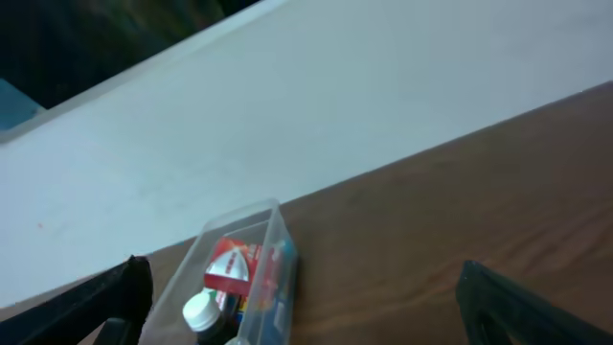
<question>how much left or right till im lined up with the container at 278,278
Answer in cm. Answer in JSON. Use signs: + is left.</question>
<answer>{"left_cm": 3.4}</answer>
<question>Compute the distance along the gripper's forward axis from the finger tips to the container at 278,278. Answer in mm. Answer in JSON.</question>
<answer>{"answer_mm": 231}</answer>
